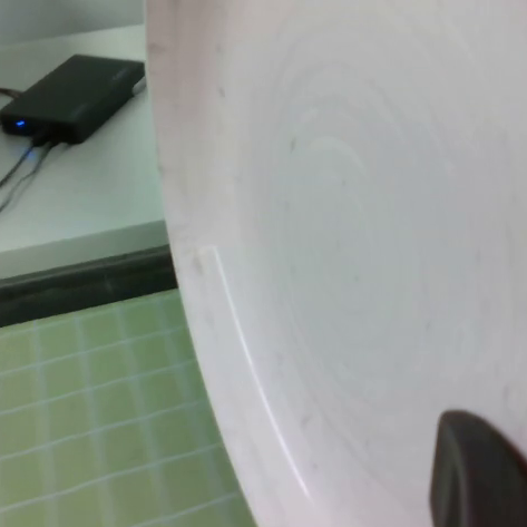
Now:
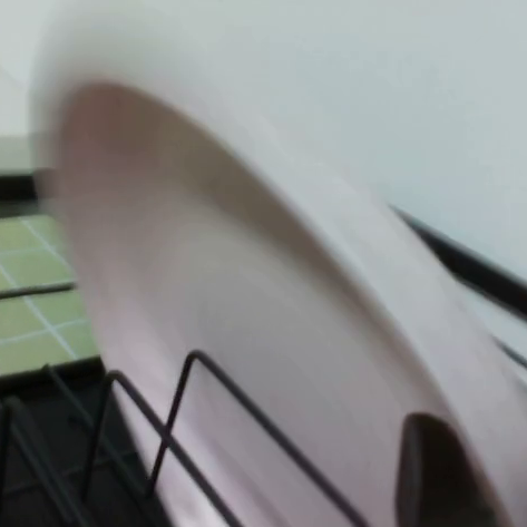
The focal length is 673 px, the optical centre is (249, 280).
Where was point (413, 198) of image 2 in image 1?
out of view
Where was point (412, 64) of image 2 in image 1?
out of view
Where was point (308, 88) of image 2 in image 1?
out of view
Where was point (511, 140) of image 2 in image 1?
out of view
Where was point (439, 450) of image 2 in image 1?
on the gripper
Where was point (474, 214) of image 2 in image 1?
out of view
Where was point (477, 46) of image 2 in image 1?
out of view
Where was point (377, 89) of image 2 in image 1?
out of view
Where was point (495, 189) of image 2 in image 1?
out of view
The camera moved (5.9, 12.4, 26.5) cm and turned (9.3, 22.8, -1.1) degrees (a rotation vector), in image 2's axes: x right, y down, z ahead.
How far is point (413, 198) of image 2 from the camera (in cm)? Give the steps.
Same point in image 1: out of view, so can't triangulate
Depth: about 31.0 cm
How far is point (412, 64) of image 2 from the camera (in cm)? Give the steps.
Same point in image 1: out of view, so can't triangulate
Depth: about 29.8 cm
